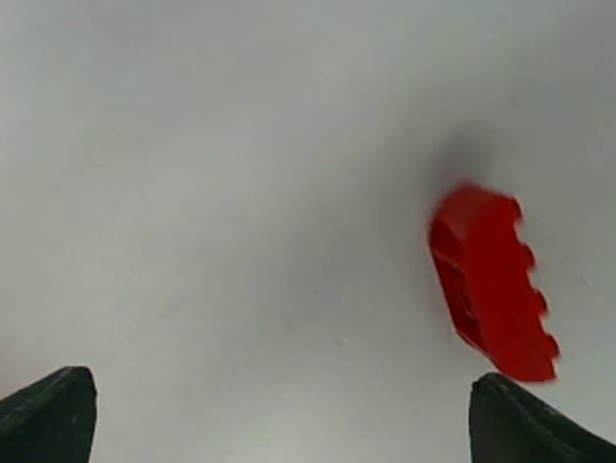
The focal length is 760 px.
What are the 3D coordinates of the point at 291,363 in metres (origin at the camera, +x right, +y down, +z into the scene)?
(-0.006, 0.044, 0.251)

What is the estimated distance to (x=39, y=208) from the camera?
22.9 centimetres

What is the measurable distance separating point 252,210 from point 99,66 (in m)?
0.062

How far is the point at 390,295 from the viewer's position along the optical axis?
0.253 m

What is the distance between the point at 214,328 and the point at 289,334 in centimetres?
2.5

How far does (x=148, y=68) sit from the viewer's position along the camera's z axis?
0.747ft

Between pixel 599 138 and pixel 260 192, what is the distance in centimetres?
11.5

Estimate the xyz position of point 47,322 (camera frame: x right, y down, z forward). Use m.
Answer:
(-0.082, 0.029, 0.235)

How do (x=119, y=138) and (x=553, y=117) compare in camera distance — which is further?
(x=553, y=117)

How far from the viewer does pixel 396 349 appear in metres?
0.257

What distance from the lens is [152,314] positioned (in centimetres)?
24.0

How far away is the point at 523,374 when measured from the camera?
23.3 centimetres

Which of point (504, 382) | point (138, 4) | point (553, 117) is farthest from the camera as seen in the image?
point (553, 117)

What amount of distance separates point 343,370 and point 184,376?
0.175ft

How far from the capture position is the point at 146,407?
245 mm

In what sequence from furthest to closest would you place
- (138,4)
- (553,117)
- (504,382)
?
1. (553,117)
2. (138,4)
3. (504,382)

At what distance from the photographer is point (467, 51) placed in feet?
0.800

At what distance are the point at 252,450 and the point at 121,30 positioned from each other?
0.462 feet

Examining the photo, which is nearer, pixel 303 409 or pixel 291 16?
pixel 291 16

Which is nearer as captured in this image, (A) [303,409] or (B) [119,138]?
(B) [119,138]

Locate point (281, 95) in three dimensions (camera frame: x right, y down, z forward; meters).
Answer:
(-0.008, -0.041, 0.236)

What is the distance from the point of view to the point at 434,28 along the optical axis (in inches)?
9.47

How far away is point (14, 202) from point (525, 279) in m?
0.155
